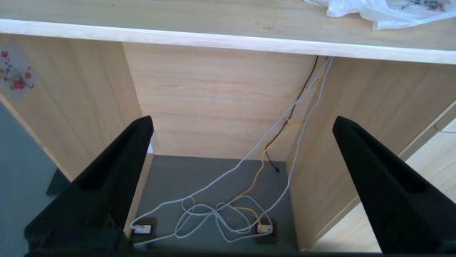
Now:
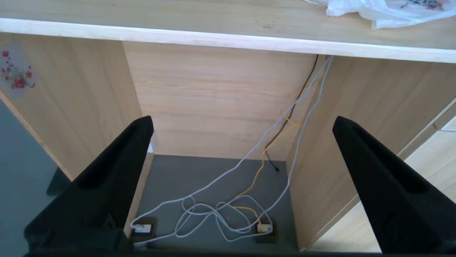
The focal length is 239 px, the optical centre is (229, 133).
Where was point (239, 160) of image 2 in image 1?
[239, 160]
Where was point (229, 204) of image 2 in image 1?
[229, 205]
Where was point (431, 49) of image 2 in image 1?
[432, 50]
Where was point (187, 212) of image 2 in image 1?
[187, 212]
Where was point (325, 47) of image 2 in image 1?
[325, 48]
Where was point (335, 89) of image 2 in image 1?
[335, 90]
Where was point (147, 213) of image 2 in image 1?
[147, 213]
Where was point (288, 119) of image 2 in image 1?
[288, 120]
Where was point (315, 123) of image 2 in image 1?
[315, 123]
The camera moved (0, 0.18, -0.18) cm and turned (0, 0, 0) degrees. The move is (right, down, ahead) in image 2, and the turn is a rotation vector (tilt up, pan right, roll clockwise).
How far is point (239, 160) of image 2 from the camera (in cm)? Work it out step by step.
In image 1: (239, 160)
Lens distortion: small
With the camera's turn undone = (239, 160) rotated by (0, 0, 0) degrees = (239, 160)
Shift in x = 239 - 239 = 0 px, too small to triangulate
Estimated depth ≈ 140.0 cm
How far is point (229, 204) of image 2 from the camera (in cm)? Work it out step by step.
In image 1: (229, 205)
Lens distortion: small
With the camera's turn undone = (229, 205) rotated by (0, 0, 0) degrees = (229, 205)
Shift in y = 205 - 204 = 1 px, too small to triangulate
Estimated depth ≈ 122.9 cm
